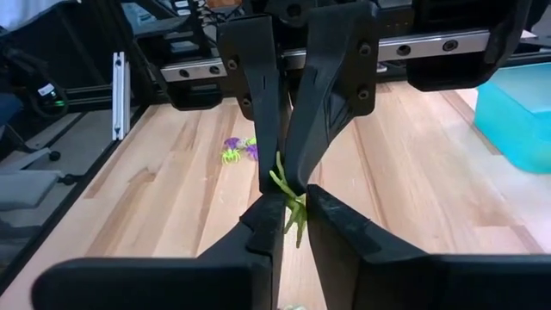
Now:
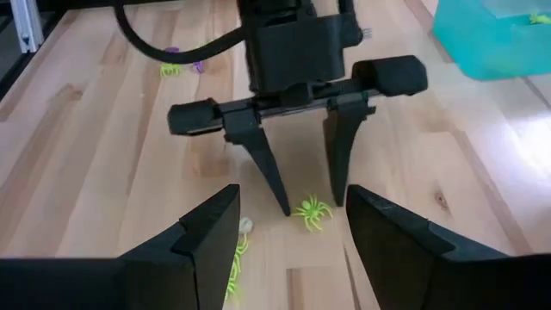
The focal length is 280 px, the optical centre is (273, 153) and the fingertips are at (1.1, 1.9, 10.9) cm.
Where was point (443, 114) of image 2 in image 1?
[499, 206]
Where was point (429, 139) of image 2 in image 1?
[486, 232]
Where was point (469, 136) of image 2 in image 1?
[530, 231]
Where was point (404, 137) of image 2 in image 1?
[459, 230]
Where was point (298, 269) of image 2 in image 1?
out of view
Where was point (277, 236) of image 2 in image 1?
out of view
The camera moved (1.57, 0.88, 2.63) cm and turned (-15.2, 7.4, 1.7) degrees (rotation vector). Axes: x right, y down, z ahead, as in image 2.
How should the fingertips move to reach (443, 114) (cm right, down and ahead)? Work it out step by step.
Same point in image 1: (499, 206)
Lens distortion: small, but the parallax is too slight for a reliable depth
Estimated depth ~ 27.1 cm
Right of the camera = (x - centre x) * depth / focal length = (443 - 273) * 27.1 / 280 = 16.5 cm
Down from the camera = (y - centre y) * depth / focal length = (114 - 153) * 27.1 / 280 = -3.8 cm
From the fingertips = (right, down, depth) - fingertips = (16.5, -3.8, 27.1) - (1.1, 1.9, 10.9) = (15.4, -5.7, 16.2) cm
Between the fingers? no
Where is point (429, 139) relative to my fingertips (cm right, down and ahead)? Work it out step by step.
Same point in image 1: (486, 232)
Lens distortion: small
Corrected for the turn = (486, 232) rotated by (15.2, -7.4, -1.7) degrees = (429, 147)
Shift in y = 147 - 139 = 8 px, too small to triangulate
Estimated depth ~ 25.5 cm
Right of the camera = (x - centre x) * depth / focal length = (429 - 273) * 25.5 / 280 = 14.2 cm
Down from the camera = (y - centre y) * depth / focal length = (139 - 153) * 25.5 / 280 = -1.3 cm
From the fingertips = (right, down, depth) - fingertips = (14.2, -1.3, 25.5) - (1.1, 1.9, 10.9) = (13.1, -3.2, 14.6) cm
Between the fingers? no
